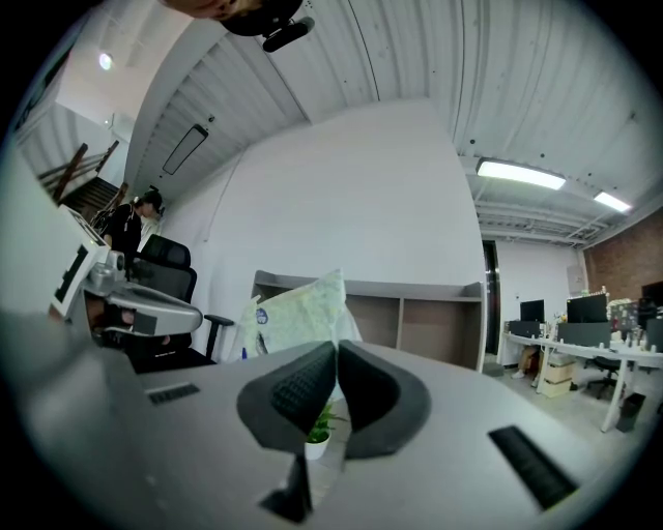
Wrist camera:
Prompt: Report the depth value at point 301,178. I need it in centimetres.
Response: Approx. 90.6 cm

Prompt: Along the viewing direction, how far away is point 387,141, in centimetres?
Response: Approx. 76.0 cm

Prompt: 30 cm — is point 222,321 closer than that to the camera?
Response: No

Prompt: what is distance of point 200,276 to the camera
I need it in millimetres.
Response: Approx. 1067 mm

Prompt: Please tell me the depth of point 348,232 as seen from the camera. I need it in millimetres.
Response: Approx. 687 mm

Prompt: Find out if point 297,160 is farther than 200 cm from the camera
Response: No

